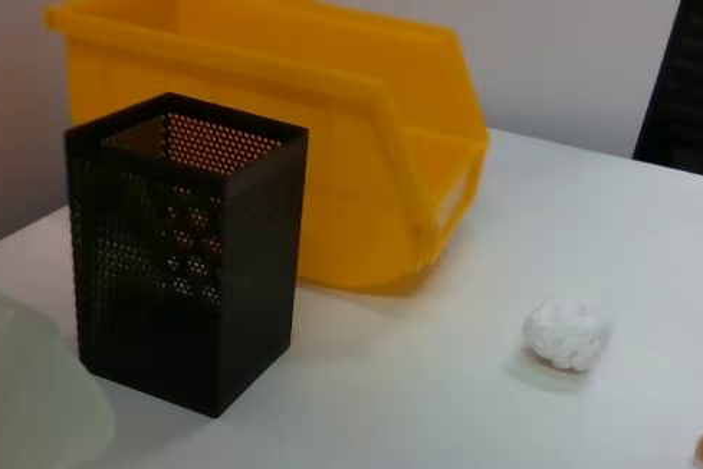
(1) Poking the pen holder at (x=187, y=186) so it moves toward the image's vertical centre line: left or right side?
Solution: left
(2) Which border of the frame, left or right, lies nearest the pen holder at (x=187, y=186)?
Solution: left
